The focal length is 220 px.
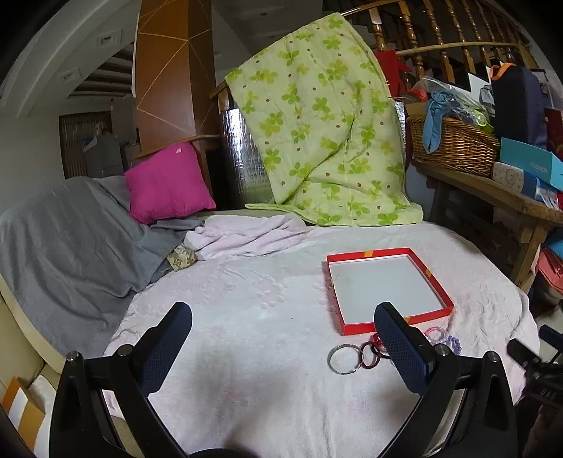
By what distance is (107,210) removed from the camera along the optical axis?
2.120 feet

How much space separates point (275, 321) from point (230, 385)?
17.6 cm

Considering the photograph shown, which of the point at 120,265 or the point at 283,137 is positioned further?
the point at 283,137

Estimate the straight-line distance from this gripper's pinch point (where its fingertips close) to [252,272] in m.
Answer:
0.509

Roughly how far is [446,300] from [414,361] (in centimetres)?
46.3

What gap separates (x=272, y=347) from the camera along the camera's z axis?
382 mm

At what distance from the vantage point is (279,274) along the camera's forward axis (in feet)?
1.967

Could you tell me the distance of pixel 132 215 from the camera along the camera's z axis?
0.746m

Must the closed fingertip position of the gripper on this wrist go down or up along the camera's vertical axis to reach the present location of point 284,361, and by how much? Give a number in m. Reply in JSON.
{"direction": "down", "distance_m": 0.182}

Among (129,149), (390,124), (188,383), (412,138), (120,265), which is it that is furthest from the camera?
(129,149)

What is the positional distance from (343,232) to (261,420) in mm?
690

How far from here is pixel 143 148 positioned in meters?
0.938

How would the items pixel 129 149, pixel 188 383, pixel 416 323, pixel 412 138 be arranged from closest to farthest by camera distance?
pixel 188 383 → pixel 416 323 → pixel 412 138 → pixel 129 149

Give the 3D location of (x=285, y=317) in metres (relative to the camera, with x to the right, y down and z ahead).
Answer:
(0.010, 0.165, 0.455)

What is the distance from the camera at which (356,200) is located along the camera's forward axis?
0.964 metres

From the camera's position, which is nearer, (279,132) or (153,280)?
(153,280)

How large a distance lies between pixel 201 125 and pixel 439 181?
1.391 m

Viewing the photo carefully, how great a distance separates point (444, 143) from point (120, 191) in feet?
4.740

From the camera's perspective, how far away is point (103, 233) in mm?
591

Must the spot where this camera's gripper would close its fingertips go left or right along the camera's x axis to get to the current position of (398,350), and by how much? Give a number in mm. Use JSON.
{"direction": "right", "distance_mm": 52}

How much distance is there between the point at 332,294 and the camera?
50.0 cm

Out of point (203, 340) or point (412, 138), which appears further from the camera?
point (412, 138)

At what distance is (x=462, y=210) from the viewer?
89.0cm

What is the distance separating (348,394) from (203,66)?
1.491m

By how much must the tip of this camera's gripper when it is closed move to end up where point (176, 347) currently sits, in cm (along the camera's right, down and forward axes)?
(-5.0, 1.6, -4.5)

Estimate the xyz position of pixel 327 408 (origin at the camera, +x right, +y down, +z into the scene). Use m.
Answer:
(0.071, 0.259, 0.258)

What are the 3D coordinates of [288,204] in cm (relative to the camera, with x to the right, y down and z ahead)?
(3.9, -19.8, 113.1)
